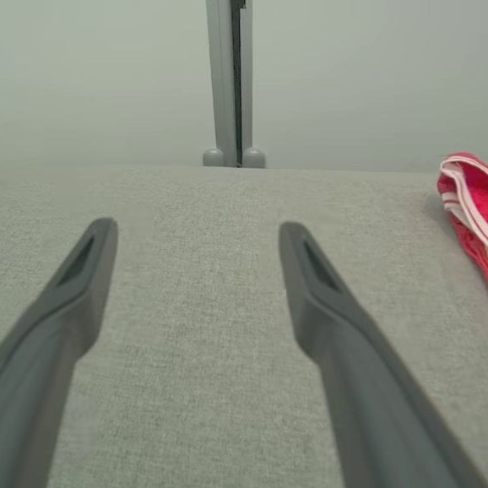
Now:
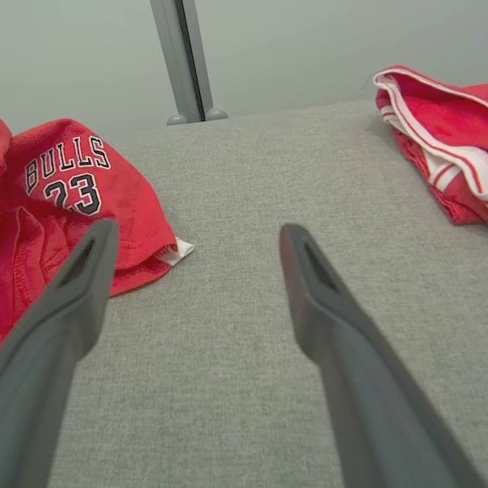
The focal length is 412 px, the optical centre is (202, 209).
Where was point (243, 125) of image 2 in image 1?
[293, 182]
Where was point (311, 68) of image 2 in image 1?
[357, 124]
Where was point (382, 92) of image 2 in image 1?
[447, 178]
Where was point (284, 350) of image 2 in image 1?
[335, 456]
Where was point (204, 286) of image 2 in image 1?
[252, 365]
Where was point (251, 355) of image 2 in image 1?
[299, 455]
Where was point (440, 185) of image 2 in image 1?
out of view
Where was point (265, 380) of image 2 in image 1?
out of view
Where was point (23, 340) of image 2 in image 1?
on the gripper
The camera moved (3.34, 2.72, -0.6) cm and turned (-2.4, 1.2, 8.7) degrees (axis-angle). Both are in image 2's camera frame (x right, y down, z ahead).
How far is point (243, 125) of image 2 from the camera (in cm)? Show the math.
Match in image 1: (293, 182)
Lens distortion: small
Corrected for the turn = (293, 182) rotated by (2.4, -1.2, -8.7) degrees = (278, 152)
Shift in x = 278 - 243 = 35 px
Pixels from centre = 278 - 202 = 76 px
Depth = (focal length × move right - pixels from centre × move ahead) / shift = (412 × 3.34 - 76 × (-0.6)) / 35 = (1376.08 - (-45.6)) / 35 = 1421.68 / 35 = 40.6 cm
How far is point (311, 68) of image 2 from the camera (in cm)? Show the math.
Match in image 1: (357, 124)
Lens distortion: small
Corrected for the turn = (357, 124) rotated by (2.4, -1.2, -8.7) degrees = (333, 85)
Shift in x = 333 - 311 = 22 px
Pixels from centre = 333 - 202 = 131 px
Depth = (focal length × move right - pixels from centre × move ahead) / shift = (412 × 3.34 - 131 × (-0.6)) / 22 = (1376.08 - (-78.6)) / 22 = 1454.68 / 22 = 66.1 cm
